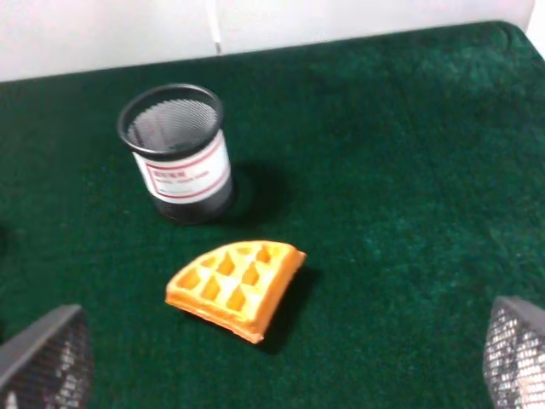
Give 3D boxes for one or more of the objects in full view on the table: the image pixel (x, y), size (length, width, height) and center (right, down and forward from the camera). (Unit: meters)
1. yellow waffle piece: [238, 288]; [0.082, 0.082, 0.037]; [-0.028, 0.064, 0.420] m
2. black mesh pen holder: [174, 134]; [0.086, 0.086, 0.098]; [-0.083, -0.043, 0.476] m

